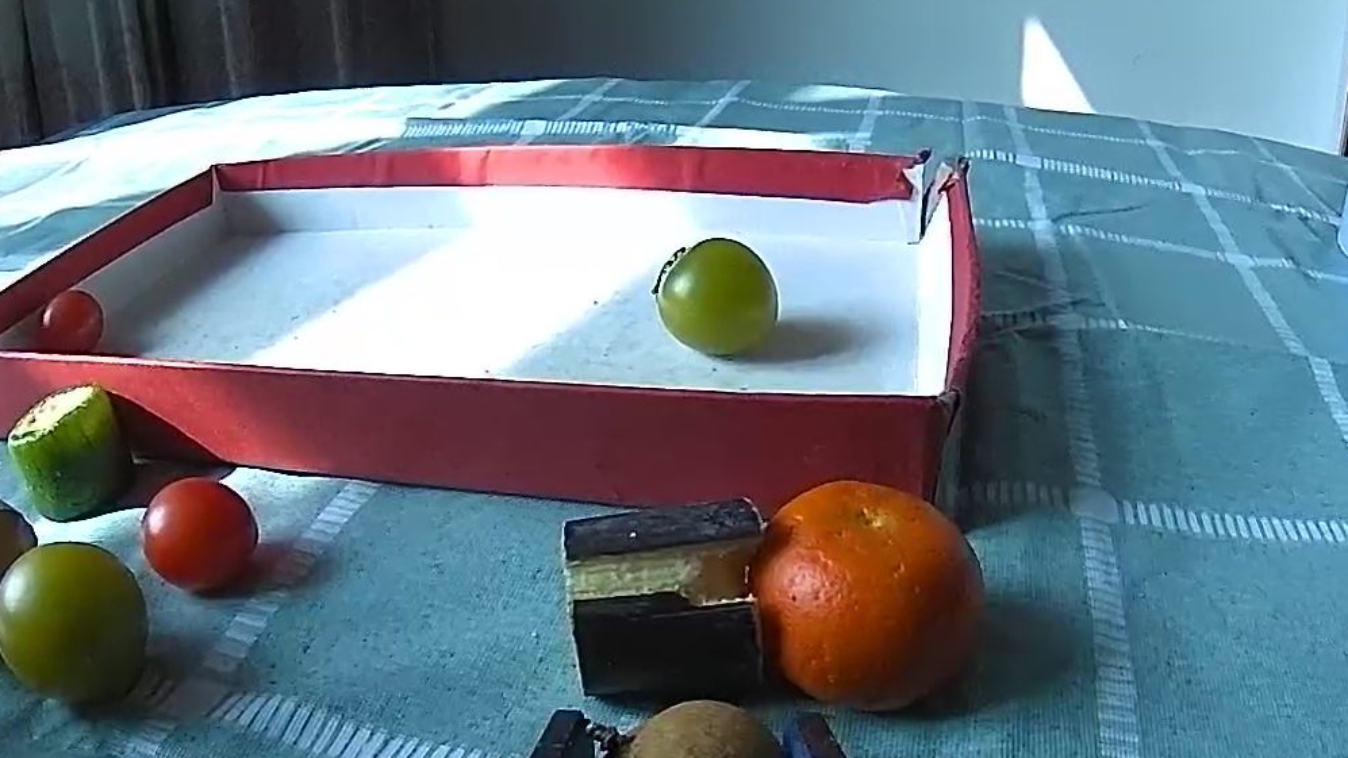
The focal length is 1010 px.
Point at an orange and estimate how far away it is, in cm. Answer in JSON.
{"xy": [865, 578], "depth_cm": 17.3}
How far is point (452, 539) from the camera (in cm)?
23.5
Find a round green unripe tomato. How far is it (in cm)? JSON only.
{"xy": [69, 616], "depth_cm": 17.5}
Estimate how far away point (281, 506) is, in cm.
24.8
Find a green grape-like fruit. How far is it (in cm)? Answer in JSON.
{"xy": [714, 292], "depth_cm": 29.2}
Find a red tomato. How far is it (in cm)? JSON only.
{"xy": [196, 530], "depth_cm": 21.1}
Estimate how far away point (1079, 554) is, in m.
0.221
